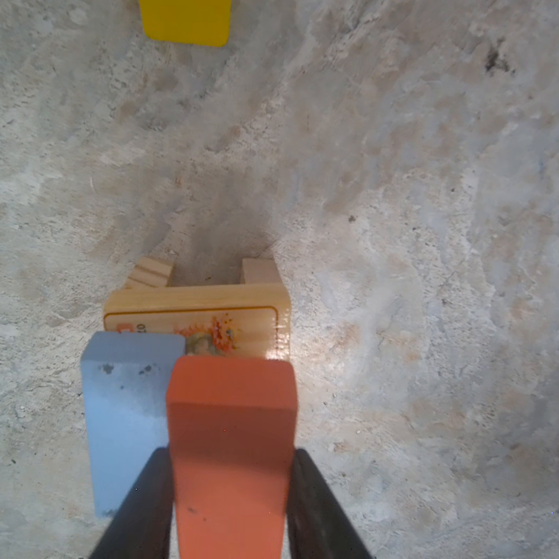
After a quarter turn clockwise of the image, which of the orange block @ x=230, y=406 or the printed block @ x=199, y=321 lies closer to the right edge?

the printed block

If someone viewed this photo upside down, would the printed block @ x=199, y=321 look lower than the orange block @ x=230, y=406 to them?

yes

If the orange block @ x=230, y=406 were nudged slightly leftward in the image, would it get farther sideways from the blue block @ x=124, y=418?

no

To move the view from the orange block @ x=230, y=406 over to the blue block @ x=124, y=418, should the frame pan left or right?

left

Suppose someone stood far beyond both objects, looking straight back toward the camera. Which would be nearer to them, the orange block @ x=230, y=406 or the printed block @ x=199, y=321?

the printed block

